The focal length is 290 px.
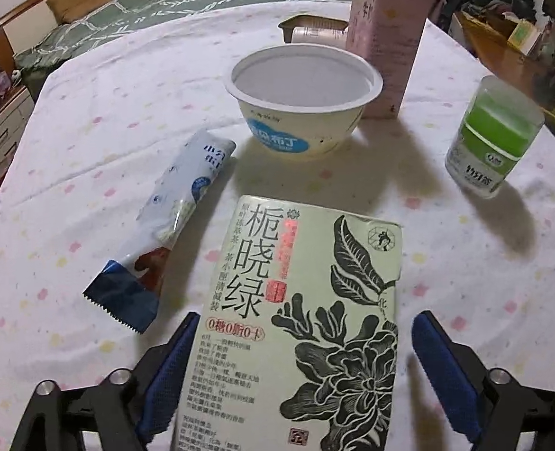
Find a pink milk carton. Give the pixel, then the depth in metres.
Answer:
(386, 33), 0.153 metres

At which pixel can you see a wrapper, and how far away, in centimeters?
(166, 232), 12.8 centimeters

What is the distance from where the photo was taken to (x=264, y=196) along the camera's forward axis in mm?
172

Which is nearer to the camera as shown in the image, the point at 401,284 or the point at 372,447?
the point at 372,447

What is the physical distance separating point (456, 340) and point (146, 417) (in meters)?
0.140

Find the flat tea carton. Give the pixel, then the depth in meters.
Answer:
(294,341), 0.093 meters

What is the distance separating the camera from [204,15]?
0.347 metres

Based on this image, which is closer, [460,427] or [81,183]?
[460,427]

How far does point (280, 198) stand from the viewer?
171 millimetres

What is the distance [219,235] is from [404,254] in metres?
0.102

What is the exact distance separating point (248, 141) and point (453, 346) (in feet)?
0.580

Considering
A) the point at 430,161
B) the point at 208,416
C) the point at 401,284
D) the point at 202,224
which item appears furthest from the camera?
the point at 430,161

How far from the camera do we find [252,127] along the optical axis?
0.175 meters

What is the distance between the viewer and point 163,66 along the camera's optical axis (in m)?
0.288

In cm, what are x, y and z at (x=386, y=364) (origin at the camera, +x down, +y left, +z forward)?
(4.8, -3.7, 8.8)

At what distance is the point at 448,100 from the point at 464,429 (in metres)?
0.286

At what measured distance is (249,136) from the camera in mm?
204

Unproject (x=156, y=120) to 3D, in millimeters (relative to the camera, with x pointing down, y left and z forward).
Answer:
(-90, 105, 224)

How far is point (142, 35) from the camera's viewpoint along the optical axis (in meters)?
0.334

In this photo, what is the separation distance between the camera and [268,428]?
0.077 m

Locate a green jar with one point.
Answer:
(491, 137)

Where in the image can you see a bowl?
(304, 104)
